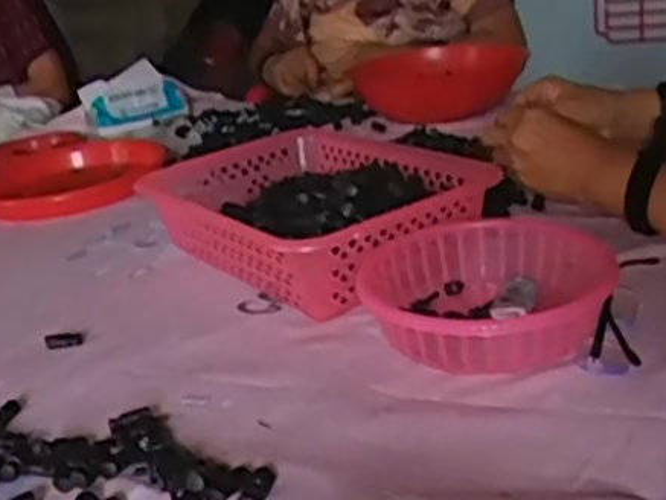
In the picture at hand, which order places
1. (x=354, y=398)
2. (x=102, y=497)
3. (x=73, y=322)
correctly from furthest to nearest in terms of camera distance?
1. (x=73, y=322)
2. (x=354, y=398)
3. (x=102, y=497)

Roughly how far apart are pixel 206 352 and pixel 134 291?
0.478ft

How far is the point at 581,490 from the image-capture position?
0.446 meters

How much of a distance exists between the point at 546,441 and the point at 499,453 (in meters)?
0.029

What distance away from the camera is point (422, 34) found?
1.352 meters

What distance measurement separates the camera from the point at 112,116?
50.52 inches

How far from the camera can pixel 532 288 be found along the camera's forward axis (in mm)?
645

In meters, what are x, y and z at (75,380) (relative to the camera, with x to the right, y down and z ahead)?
(-0.179, 0.091, 0.617)

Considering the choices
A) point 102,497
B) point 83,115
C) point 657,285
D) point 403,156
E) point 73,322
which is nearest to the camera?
point 102,497

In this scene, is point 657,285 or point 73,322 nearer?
point 657,285

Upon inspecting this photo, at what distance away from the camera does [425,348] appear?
1.808ft

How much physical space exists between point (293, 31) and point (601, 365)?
1.030 meters

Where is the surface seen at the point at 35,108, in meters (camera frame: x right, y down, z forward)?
(-0.488, -0.231, 1.452)

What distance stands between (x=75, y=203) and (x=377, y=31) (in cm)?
58.0

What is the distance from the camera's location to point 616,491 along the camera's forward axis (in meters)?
0.440

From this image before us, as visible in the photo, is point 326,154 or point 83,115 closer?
point 326,154

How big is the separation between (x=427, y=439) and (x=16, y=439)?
25.3 cm

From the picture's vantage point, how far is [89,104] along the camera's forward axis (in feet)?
4.219

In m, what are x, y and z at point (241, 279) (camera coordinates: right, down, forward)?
(-0.075, 0.024, 0.730)

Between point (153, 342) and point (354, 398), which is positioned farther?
point (153, 342)

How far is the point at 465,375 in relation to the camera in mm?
561

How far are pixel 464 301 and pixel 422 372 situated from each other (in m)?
0.084

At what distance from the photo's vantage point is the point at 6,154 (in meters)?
1.220
